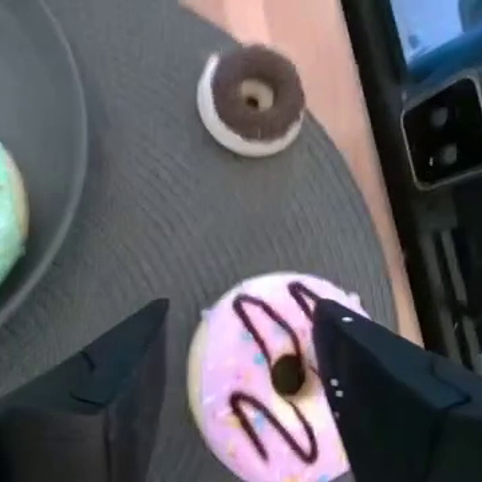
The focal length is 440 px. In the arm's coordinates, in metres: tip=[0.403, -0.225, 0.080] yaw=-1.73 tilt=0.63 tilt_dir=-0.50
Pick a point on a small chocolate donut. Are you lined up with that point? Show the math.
Small chocolate donut: at (252, 98)
Spot straight below the gripper: (194, 331)
Offset right in the image ≈ 0.024 m
Offset up in the image ≈ 0.100 m
Image right, in the arm's axes = (cos(yaw), sin(yaw)) = (cos(-1.73), sin(-1.73)) = (-0.159, -0.987)
Image up, in the arm's axes = (-sin(yaw), cos(yaw)) = (0.987, -0.159)
Move = offset right · image right + offset up · image up = 0.024 · (-0.159, -0.987) + 0.100 · (0.987, -0.159) = (0.095, -0.040) m
New position = tip + move = (0.403, -0.225) + (0.095, -0.040) = (0.498, -0.265) m
Distance to move = √(0.095² + (-0.040)²) = 0.103 m
Lined up (within 0.02 m)? 0.103 ≥ 0.02, so no
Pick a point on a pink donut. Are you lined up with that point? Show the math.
Pink donut: at (273, 378)
Spot straight below the gripper: (194, 331)
Offset right in the image ≈ 0.028 m
Offset up in the image ≈ -0.017 m
Image right, in the arm's axes = (cos(yaw), sin(yaw)) = (cos(-1.73), sin(-1.73)) = (-0.159, -0.987)
Image up, in the arm's axes = (-sin(yaw), cos(yaw)) = (0.987, -0.159)
Move = offset right · image right + offset up · image up = 0.028 · (-0.159, -0.987) + (-0.017) · (0.987, -0.159) = (-0.021, -0.025) m
New position = tip + move = (0.403, -0.225) + (-0.021, -0.025) = (0.382, -0.250) m
Distance to move = √((-0.021)² + (-0.025)²) = 0.033 m
Lined up (within 0.02 m)? 0.033 ≥ 0.02, so no
